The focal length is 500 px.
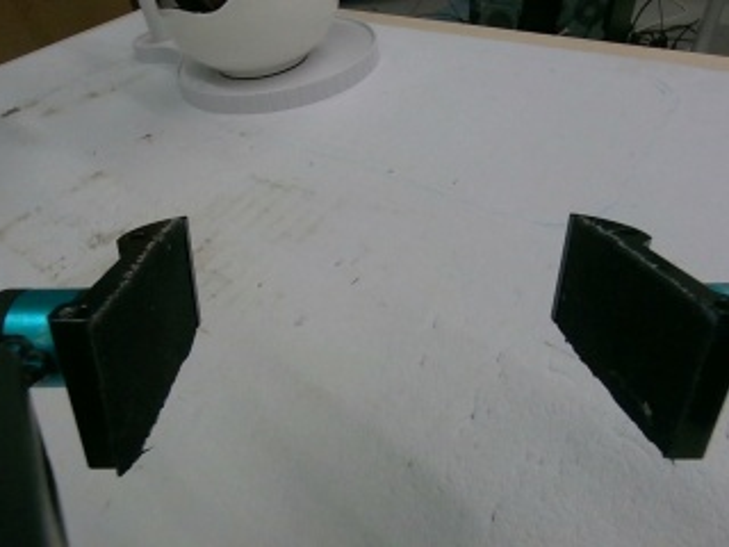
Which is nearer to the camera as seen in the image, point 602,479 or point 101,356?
point 101,356

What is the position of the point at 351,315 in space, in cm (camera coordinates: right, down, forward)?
(-0.6, 1.8, 20.7)

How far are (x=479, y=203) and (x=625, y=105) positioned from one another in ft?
0.438

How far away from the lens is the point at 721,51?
5.729 ft

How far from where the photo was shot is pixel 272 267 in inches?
9.16

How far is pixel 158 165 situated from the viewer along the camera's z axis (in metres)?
0.316

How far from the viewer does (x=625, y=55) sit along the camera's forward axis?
0.361 metres

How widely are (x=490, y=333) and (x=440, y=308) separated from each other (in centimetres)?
2.3

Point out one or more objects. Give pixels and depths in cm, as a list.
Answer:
- bowl (247, 35): 32.8 cm

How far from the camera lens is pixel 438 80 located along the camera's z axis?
1.191 ft

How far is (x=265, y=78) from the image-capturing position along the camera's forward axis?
0.363 metres

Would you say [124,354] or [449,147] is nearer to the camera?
[124,354]

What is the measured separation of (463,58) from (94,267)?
0.305 meters

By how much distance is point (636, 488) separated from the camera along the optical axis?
0.491 feet

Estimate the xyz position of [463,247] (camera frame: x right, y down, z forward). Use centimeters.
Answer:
(4.5, -1.2, 23.1)

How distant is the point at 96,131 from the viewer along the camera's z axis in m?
0.364

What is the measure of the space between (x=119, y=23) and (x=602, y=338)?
2.120 ft

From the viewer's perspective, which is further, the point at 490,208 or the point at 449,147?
the point at 449,147
